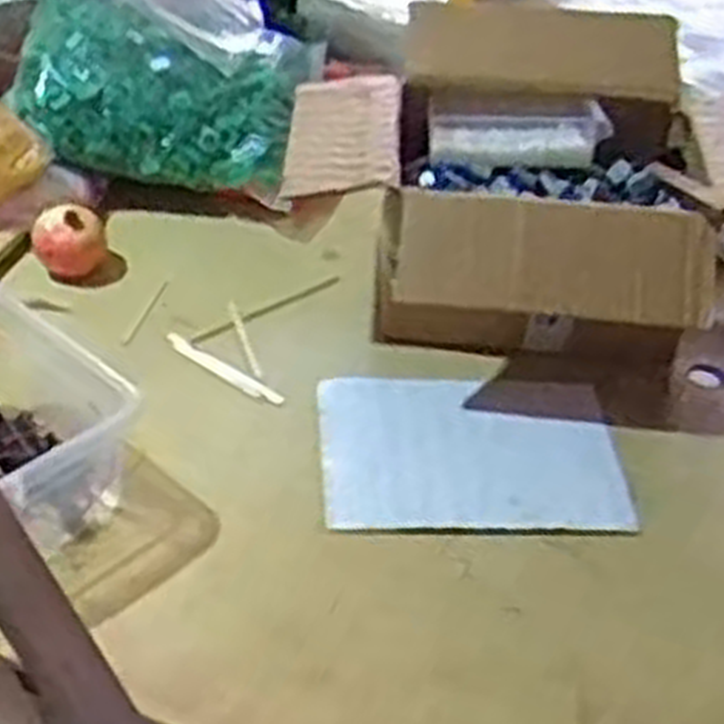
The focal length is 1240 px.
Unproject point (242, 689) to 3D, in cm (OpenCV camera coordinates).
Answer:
(-9.5, 26.1, 96.9)

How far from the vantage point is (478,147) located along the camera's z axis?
1368 millimetres

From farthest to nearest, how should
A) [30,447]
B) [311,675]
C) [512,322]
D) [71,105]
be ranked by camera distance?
[71,105]
[512,322]
[30,447]
[311,675]

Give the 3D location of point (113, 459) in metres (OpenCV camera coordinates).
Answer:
(-0.235, 0.092, 1.151)

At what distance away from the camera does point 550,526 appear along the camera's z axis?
1.13m

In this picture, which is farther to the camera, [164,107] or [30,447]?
[164,107]

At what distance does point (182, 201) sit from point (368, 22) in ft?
1.09

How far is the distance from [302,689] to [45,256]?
0.65m

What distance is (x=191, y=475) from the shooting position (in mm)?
1152

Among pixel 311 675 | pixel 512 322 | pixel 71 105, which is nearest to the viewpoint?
pixel 311 675

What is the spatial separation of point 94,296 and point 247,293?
6.78 inches

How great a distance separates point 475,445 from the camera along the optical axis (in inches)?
47.89

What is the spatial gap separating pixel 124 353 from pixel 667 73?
0.70 meters

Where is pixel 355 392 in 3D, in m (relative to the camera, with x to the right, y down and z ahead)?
(-0.008, 0.031, 1.256)

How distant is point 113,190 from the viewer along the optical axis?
150.6 centimetres

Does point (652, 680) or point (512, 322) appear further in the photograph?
point (512, 322)

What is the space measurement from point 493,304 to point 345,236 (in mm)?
298

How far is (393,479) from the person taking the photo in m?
1.17

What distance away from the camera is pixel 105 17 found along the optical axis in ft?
4.92

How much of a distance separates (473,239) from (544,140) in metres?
0.19

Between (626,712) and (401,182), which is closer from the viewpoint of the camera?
(626,712)

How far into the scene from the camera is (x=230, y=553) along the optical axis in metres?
1.08

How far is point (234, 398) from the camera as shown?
1.26m
